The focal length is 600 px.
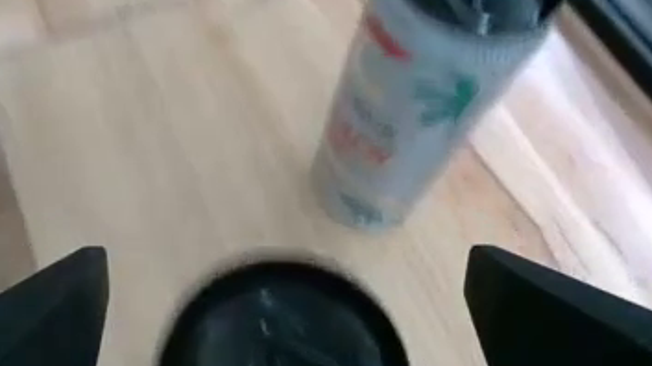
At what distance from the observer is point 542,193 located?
0.390 m

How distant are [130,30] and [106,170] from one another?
0.300 feet

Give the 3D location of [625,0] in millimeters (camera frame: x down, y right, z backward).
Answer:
(-129, 208, -451)

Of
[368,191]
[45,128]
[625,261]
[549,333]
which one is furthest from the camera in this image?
[625,261]

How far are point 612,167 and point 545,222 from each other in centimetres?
6.4

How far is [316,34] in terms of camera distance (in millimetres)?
360

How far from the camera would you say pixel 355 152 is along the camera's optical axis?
24.8 centimetres

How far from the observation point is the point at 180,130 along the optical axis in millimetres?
318

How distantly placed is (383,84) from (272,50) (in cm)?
15.9

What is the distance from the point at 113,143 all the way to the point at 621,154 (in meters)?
0.318

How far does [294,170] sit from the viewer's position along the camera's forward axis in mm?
319

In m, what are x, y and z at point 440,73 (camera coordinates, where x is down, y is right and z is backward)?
(-0.033, 0.034, -0.188)

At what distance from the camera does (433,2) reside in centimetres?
17.8

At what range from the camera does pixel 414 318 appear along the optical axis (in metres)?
0.298

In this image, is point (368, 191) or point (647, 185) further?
point (647, 185)

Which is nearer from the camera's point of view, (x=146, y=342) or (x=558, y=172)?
(x=146, y=342)

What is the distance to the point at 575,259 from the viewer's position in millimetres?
375

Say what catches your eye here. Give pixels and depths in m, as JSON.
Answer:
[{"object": "white palm-print can", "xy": [433, 58], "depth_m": 0.184}]
